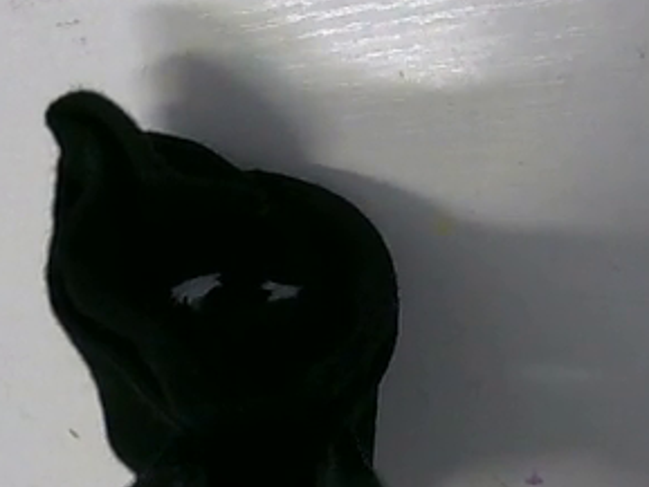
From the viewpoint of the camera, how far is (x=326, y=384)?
12.8 cm

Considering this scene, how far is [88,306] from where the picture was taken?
13.0cm

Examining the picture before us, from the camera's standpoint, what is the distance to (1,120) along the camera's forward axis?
7.09 inches

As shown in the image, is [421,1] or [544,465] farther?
[544,465]

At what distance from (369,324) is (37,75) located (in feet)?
0.274

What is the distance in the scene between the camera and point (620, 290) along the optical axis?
0.135 metres

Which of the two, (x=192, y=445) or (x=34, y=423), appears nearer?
(x=192, y=445)

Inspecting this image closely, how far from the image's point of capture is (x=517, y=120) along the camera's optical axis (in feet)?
0.425

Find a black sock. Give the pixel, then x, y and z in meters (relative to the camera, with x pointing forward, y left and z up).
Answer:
(218, 315), at (0.136, 0.016, -0.011)

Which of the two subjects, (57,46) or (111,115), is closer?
(111,115)

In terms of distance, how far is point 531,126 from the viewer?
0.423 ft

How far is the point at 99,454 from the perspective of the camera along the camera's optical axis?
0.743ft

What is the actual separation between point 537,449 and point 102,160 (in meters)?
0.091

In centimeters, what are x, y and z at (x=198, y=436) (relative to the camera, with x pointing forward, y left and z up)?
(12.3, 1.8, -2.7)

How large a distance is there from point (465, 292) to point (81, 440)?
0.414ft

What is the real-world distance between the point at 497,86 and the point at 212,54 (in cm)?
4.8

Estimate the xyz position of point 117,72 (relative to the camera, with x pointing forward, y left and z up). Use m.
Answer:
(0.159, 0.037, 0.030)

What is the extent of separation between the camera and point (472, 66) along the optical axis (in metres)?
0.129
